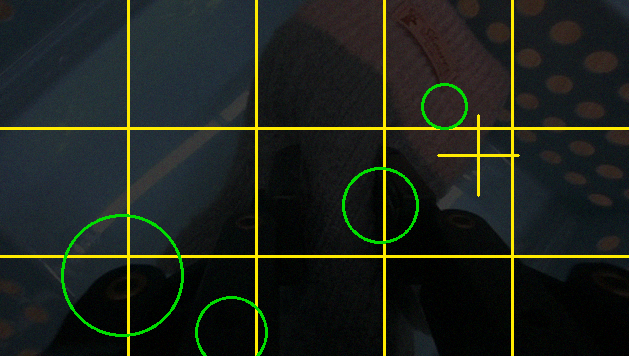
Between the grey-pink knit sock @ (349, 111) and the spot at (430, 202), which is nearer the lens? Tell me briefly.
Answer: The spot at (430, 202) sits closer.
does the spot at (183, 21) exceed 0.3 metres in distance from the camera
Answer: No.
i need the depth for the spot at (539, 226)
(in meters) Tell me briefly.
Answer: Approximately 0.171 metres.
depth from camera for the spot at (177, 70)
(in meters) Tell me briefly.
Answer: Close to 0.168 metres.
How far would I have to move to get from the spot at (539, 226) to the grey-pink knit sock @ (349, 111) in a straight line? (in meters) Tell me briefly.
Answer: About 0.137 metres, straight-line.
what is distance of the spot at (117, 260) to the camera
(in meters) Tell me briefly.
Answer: About 0.151 metres from the camera.
